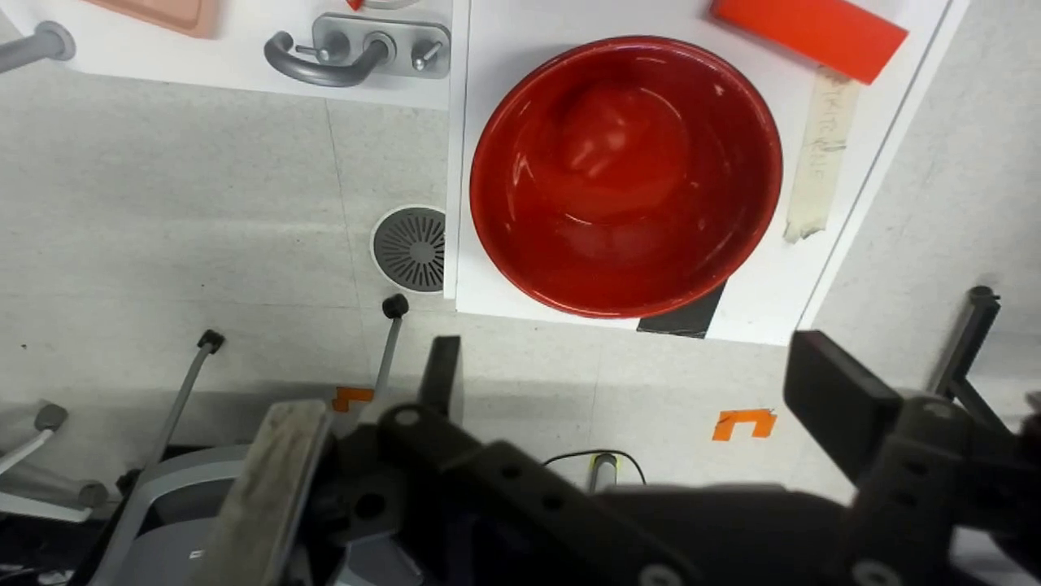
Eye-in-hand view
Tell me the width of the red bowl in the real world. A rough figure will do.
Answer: roughly 6 in
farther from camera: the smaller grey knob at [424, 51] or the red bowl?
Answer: the smaller grey knob
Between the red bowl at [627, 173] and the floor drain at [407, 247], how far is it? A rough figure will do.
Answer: roughly 44 in
